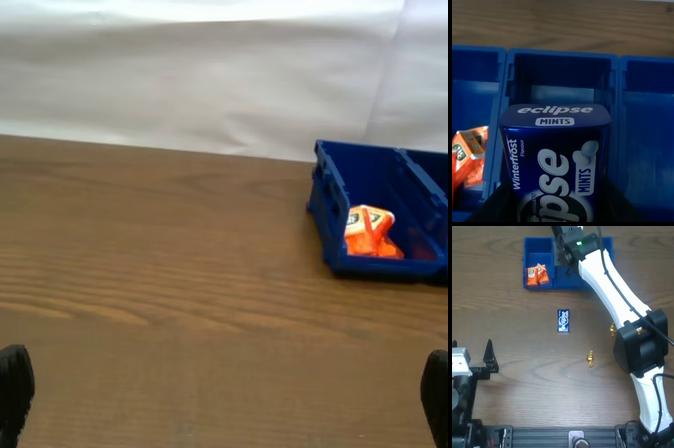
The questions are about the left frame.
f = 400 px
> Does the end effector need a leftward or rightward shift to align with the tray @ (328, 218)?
right
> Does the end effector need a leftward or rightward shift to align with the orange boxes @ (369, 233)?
right
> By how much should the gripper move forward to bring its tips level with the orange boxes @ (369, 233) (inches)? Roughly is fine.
approx. 11 inches
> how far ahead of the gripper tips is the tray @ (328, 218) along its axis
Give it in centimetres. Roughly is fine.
approx. 30 centimetres
